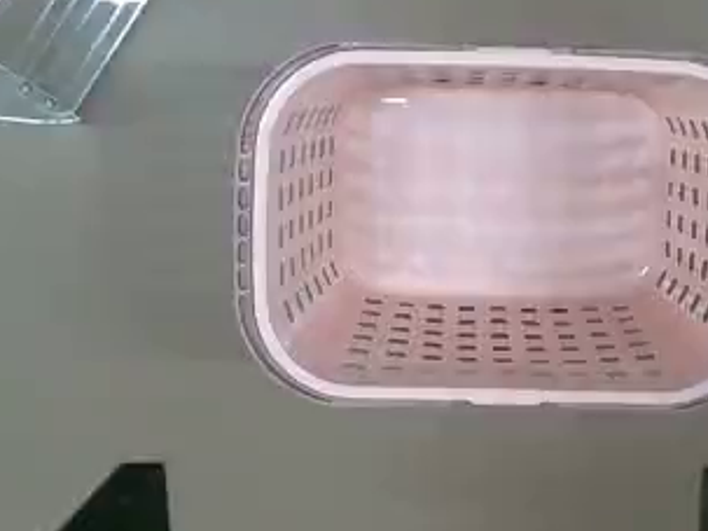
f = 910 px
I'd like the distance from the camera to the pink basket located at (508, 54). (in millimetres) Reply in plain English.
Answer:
The estimated depth of the pink basket located at (508, 54) from the camera is 476 mm.
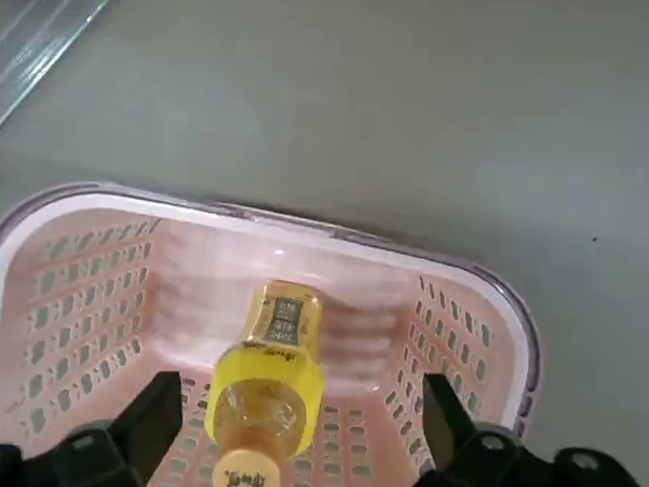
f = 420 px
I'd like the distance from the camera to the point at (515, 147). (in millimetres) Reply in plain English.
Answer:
The estimated depth of the point at (515, 147) from the camera is 376 mm.
